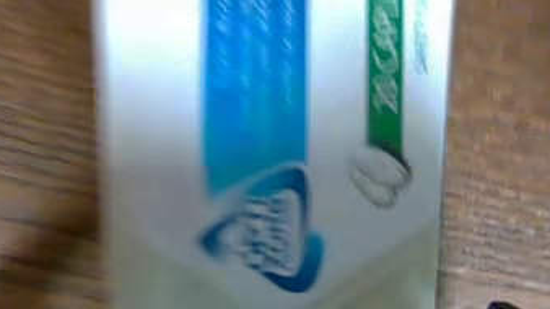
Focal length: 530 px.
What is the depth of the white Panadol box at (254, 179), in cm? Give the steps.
Real size: about 4.8 cm
Endpoints: (103, 179), (440, 179)
Size in pixels = 440 - 103 = 337 px
Distance from the camera = focal length * real size / size in pixels = 530 * 4.8 / 337 = 7.5 cm
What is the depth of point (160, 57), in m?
0.073
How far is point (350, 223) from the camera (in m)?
0.075
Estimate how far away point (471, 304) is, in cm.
10.7
